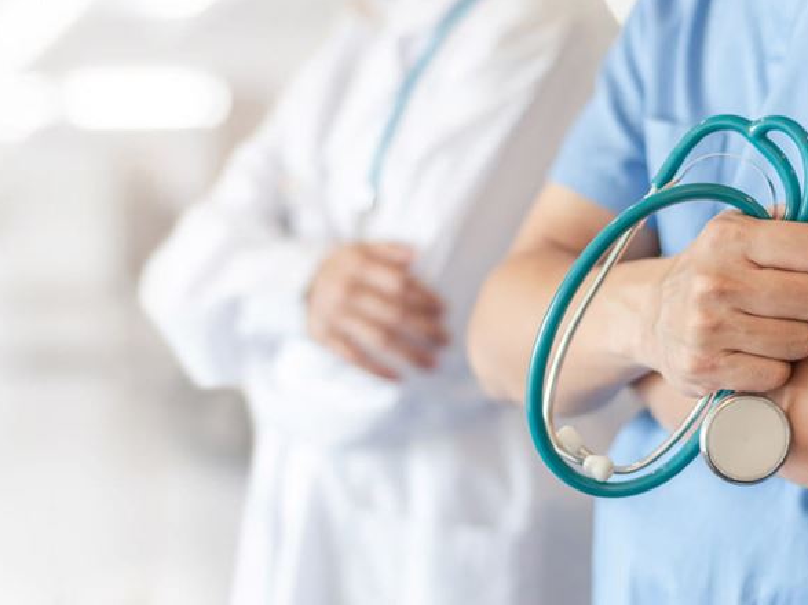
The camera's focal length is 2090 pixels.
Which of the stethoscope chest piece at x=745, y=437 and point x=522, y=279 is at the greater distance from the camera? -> That's point x=522, y=279.
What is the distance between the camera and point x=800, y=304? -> Approximately 1.027 m.
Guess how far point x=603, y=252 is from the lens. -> 1.047 m or so.
